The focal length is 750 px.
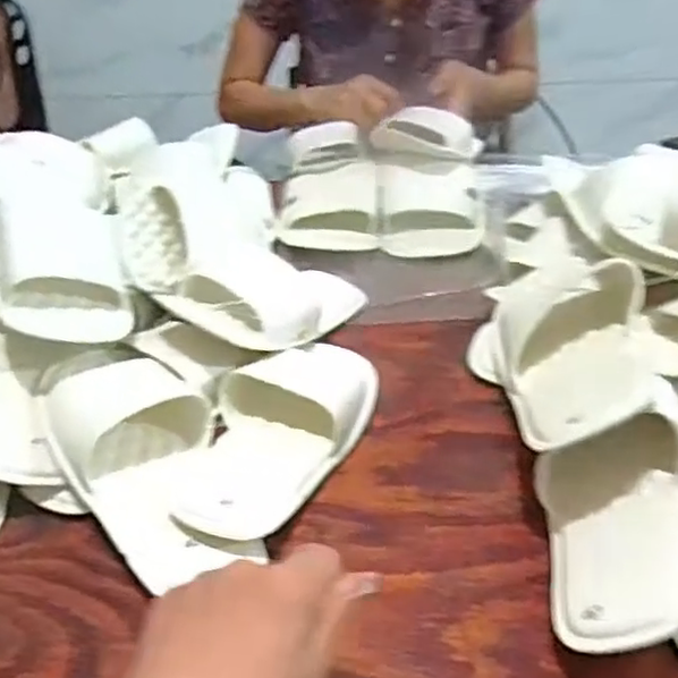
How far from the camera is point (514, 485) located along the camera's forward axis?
515 mm

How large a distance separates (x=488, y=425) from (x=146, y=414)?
0.254 m

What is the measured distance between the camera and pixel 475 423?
57.2 centimetres

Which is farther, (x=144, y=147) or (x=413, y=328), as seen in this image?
(x=144, y=147)

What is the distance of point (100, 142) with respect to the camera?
870 mm

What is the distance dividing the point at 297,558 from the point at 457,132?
2.195 ft

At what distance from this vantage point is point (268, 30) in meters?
1.127

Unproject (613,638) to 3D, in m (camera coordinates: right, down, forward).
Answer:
(0.138, 0.150, 0.374)

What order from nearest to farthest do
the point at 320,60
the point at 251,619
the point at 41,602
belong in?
the point at 251,619 < the point at 41,602 < the point at 320,60

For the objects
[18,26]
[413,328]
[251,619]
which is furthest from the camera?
[18,26]

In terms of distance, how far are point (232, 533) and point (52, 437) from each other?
5.83 inches

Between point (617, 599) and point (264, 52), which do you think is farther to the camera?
point (264, 52)

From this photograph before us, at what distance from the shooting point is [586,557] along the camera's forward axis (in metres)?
0.433

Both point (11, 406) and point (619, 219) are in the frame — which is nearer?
point (11, 406)

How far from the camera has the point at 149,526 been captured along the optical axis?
1.521 ft

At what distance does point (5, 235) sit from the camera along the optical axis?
54.2 centimetres

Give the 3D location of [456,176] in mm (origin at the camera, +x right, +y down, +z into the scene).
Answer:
(131, -182, 838)

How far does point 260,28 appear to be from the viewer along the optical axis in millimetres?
1126

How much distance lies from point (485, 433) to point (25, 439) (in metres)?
0.327

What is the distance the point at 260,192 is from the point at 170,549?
0.516m

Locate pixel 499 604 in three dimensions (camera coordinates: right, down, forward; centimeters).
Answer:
(9.4, 15.6, 43.8)

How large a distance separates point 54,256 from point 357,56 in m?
0.672

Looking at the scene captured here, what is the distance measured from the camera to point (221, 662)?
0.275 m
